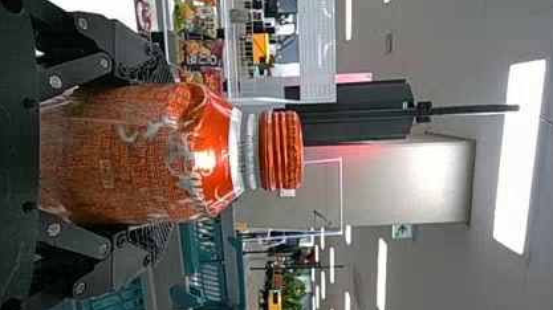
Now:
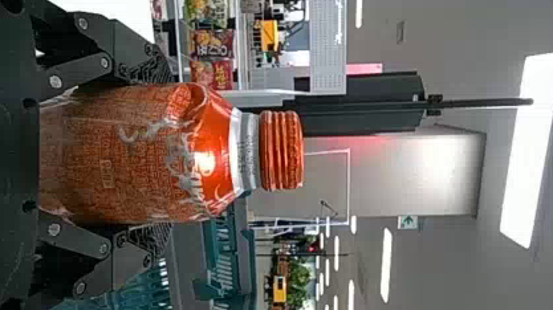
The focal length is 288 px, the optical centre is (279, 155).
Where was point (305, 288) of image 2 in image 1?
[301, 301]
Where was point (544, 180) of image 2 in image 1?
[534, 185]
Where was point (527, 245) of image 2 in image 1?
[520, 251]
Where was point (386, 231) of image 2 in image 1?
[381, 240]
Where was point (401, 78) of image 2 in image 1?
[390, 86]
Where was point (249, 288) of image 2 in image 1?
[238, 299]
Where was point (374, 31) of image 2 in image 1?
[363, 43]
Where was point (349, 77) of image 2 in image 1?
[339, 85]
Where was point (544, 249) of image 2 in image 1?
[537, 254]
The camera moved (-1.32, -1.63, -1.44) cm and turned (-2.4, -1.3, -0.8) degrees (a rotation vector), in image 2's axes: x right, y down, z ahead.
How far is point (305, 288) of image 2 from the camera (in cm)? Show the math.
In image 1: (301, 301)
Lens distortion: small
With the camera's turn undone = (301, 301) rotated by (2.4, 1.3, 0.8) degrees = (305, 287)
Parallax in y = 287 − 288 = -1 px, too small to triangulate
Estimated depth ≈ 756.3 cm
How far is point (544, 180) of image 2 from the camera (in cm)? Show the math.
In image 1: (534, 185)
Lens distortion: small
With the camera's turn undone = (534, 185) rotated by (2.4, 1.3, 0.8) degrees = (545, 177)
Parallax in y = 177 − 180 = -3 px, too small to triangulate
Estimated depth ≈ 174.3 cm
